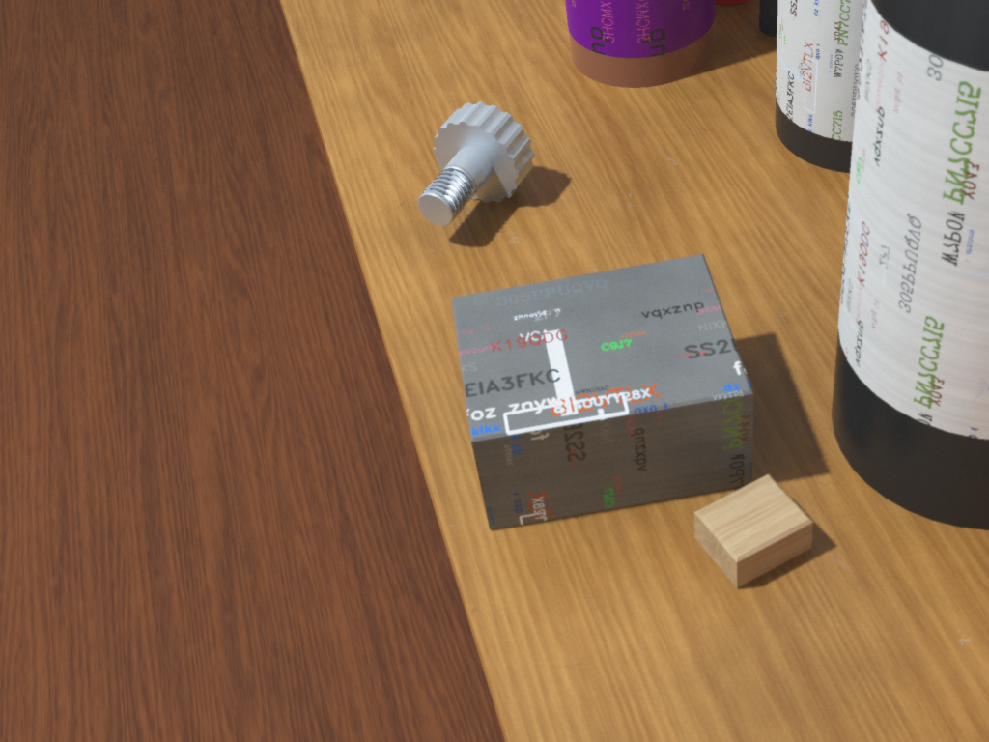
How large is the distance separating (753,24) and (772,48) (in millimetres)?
22

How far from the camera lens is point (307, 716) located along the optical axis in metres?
1.308

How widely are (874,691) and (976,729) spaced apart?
0.089 ft

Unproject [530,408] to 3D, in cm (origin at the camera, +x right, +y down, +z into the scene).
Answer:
(1.1, 1.1, 38.8)

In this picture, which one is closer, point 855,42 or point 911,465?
point 911,465

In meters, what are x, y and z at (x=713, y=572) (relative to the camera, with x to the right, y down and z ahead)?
(0.065, 0.060, 0.392)

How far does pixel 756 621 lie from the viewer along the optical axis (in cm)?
37.8

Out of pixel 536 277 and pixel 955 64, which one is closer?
pixel 955 64

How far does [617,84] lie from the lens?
57.5 centimetres

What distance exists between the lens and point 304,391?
1631 mm

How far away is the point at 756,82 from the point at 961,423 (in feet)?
0.805

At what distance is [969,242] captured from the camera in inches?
12.60

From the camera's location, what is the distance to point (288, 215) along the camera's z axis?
1.886 meters

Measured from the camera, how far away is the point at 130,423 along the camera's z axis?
5.348ft

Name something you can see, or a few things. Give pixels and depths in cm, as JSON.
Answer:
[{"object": "block", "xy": [753, 530], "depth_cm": 38.3}, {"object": "bolt", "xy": [475, 161], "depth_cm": 50.7}]

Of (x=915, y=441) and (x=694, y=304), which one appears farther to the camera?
(x=694, y=304)

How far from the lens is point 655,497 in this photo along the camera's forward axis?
41.0cm

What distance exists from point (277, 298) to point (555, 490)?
1401 millimetres
